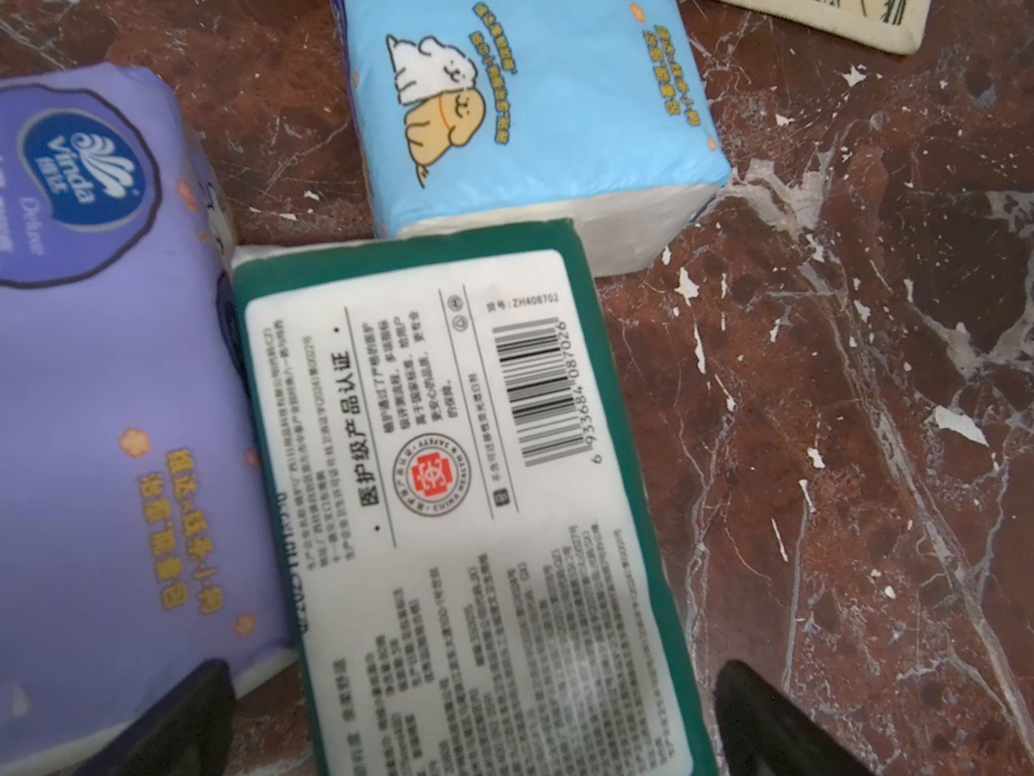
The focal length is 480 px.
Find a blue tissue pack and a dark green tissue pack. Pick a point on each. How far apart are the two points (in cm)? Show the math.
Blue tissue pack: pixel (529, 114), depth ≈ 12.2 cm
Dark green tissue pack: pixel (464, 512), depth ≈ 10.5 cm
Offset in the image plane ≈ 9.4 cm
Depth offset = 12.2 - 10.5 = 1.7 cm
Distance = √(offset in the image plane² + depth offset²) = √(9.4² + 1.7²) = 9.6 cm
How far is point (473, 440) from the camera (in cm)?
10.8
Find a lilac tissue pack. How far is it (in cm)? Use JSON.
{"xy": [21, 408], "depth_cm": 9.3}
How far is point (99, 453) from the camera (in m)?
0.10
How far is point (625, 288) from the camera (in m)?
0.19
